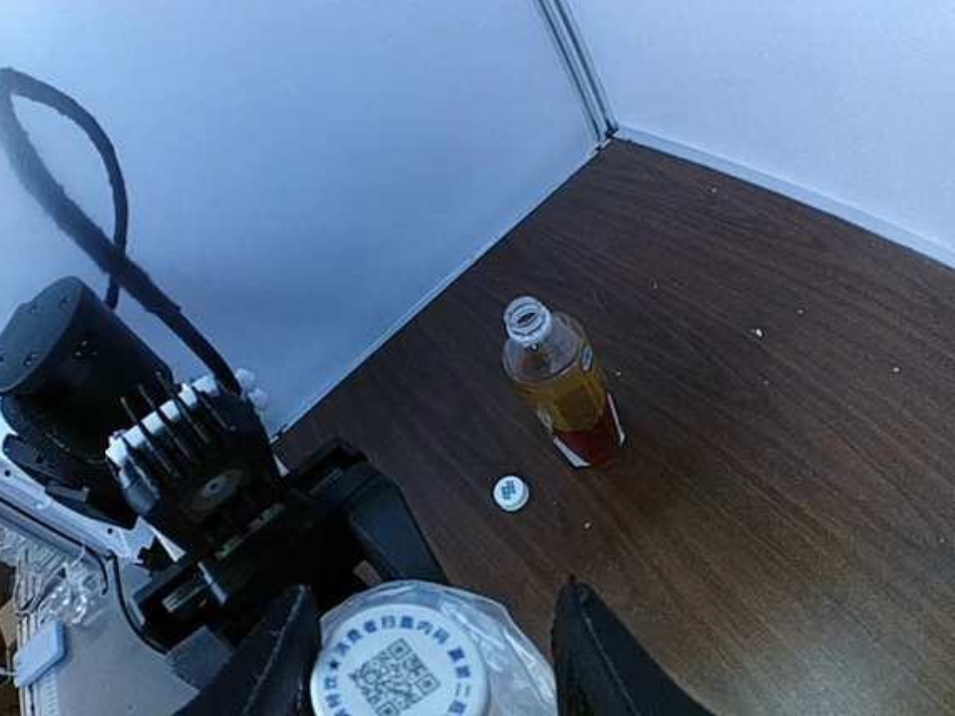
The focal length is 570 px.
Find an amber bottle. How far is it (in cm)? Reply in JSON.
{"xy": [561, 390], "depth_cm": 39.5}
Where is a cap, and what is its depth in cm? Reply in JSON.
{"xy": [397, 669], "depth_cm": 7.8}
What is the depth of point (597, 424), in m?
0.430
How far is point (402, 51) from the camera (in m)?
0.624
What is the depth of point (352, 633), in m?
0.084
